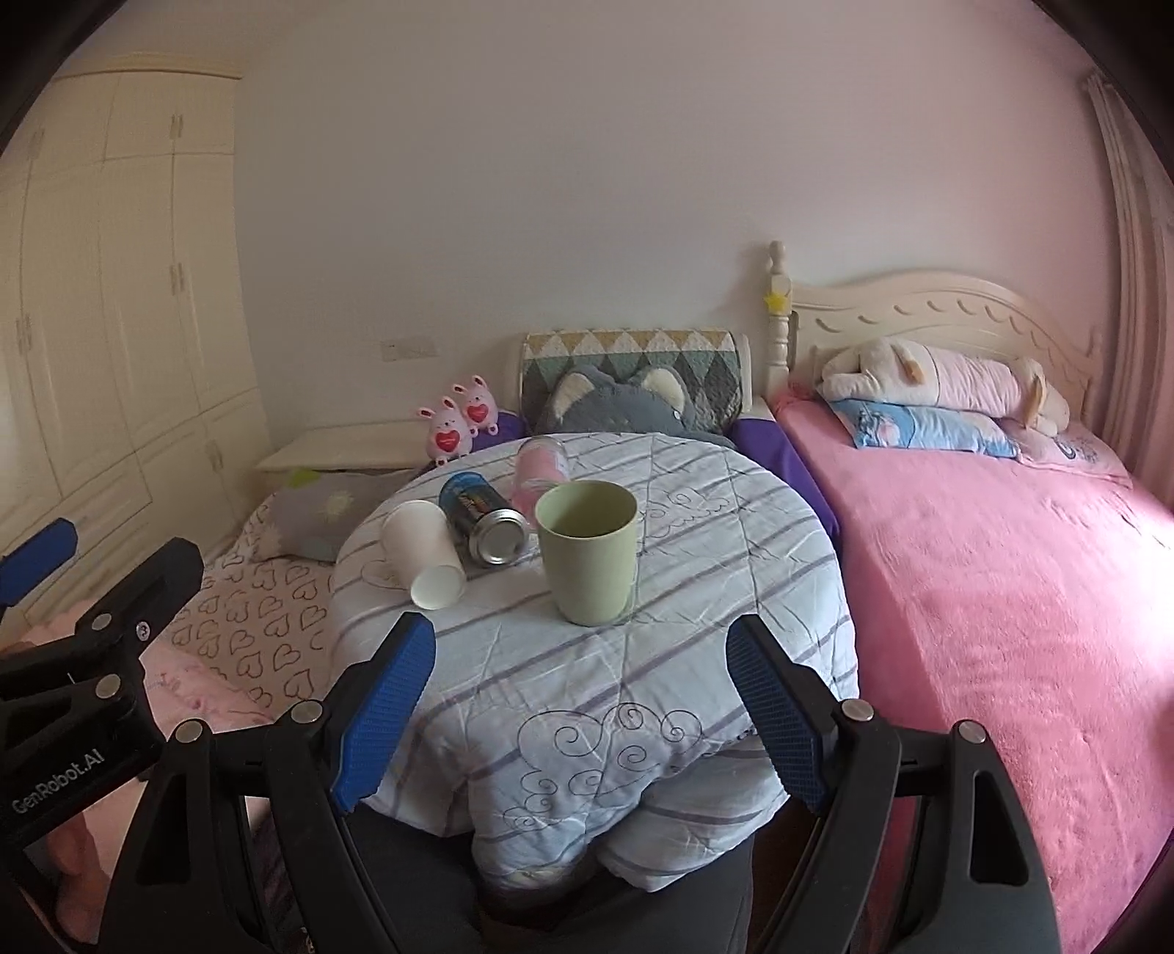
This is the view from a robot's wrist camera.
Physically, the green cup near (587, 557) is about 4.7 inches in length.
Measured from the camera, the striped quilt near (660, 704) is 11.4 inches away.
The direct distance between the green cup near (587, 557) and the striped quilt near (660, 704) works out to 4.6 inches.
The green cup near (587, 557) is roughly 2.8 inches across.
